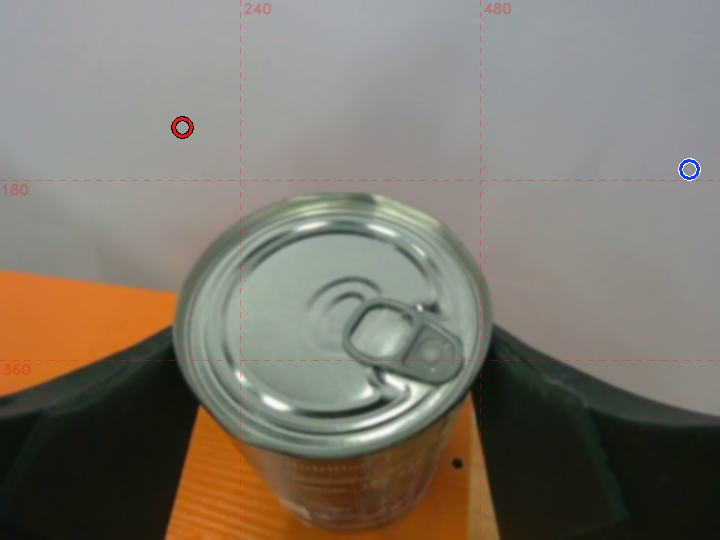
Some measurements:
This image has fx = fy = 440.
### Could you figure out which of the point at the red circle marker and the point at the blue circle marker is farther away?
the point at the red circle marker

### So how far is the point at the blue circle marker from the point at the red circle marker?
13.9 in

